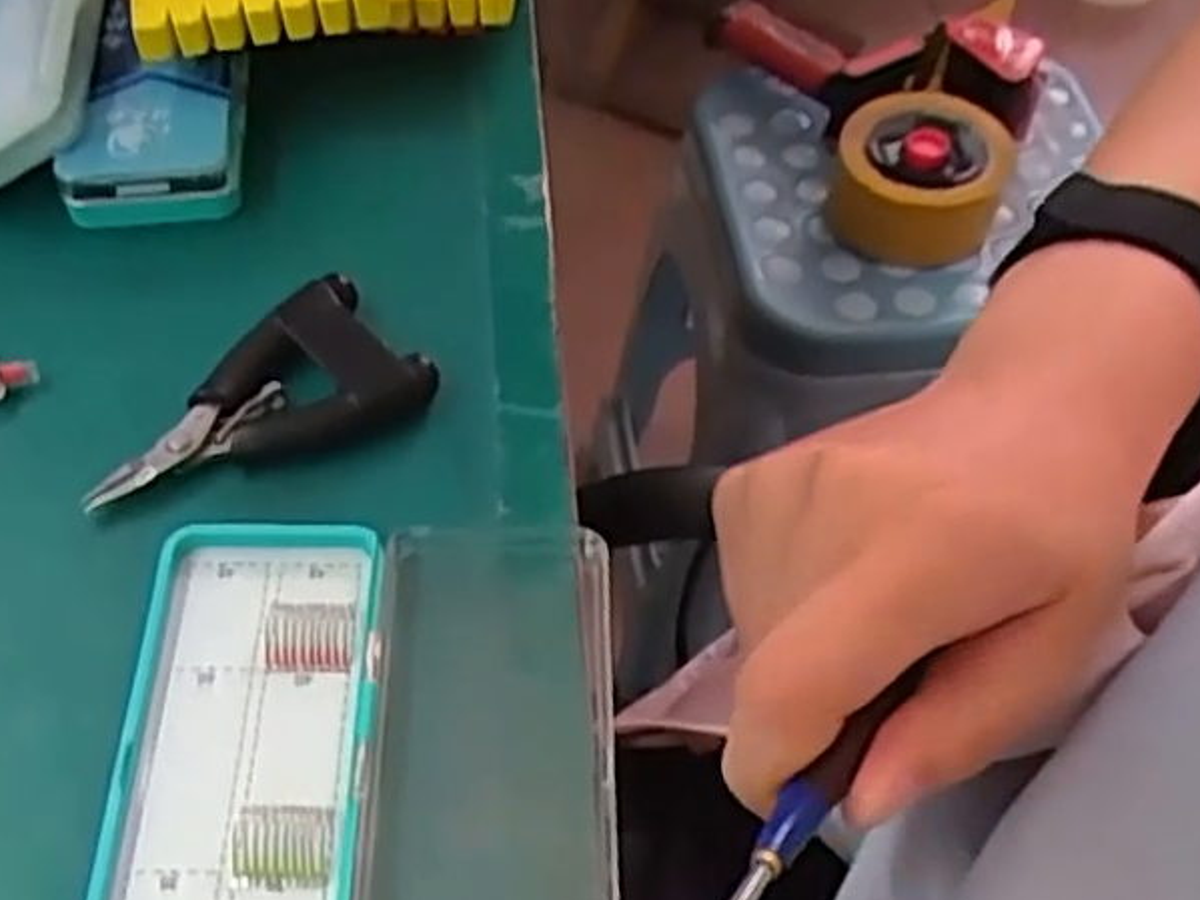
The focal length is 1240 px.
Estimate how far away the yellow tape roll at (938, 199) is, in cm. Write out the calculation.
Edge pixels: (832, 175), (1013, 175)
Real size ~ 11.0 cm
Size in pixels = 1013 - 832 = 181 px
Depth = focal length * real size / size in pixels = 1240 * 11.0 / 181 = 75.4 cm
